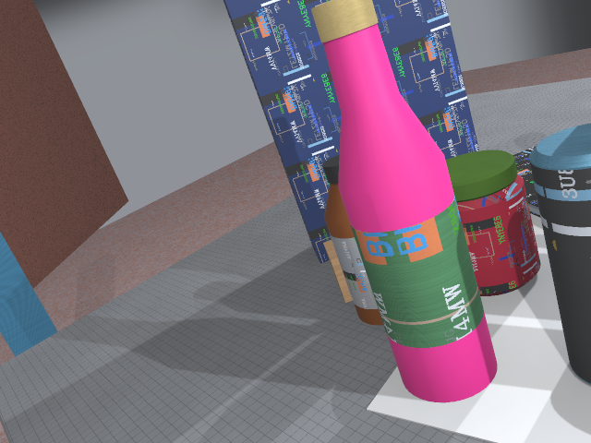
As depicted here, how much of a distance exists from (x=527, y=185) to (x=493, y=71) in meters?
5.061

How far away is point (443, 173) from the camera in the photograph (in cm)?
27.6

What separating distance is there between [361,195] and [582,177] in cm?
10.1

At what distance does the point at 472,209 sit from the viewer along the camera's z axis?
1.194ft

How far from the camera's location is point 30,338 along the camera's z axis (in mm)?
1623

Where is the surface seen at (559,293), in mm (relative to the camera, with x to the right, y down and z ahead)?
(138, 38, 277)

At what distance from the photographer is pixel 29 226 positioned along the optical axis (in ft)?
12.253

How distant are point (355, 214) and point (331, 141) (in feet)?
0.789

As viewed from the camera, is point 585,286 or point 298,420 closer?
point 585,286

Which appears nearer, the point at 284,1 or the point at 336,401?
the point at 336,401

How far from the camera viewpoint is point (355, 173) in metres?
0.274

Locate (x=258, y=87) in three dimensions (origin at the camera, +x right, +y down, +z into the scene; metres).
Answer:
(-0.035, -0.124, 0.489)

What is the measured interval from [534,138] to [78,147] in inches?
181.80

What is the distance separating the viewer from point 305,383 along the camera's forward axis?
37.5 centimetres

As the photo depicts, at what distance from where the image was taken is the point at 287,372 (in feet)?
1.293

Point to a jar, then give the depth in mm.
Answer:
(495,220), 365 mm

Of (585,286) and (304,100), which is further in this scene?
(304,100)

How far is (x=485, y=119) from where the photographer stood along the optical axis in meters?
0.839
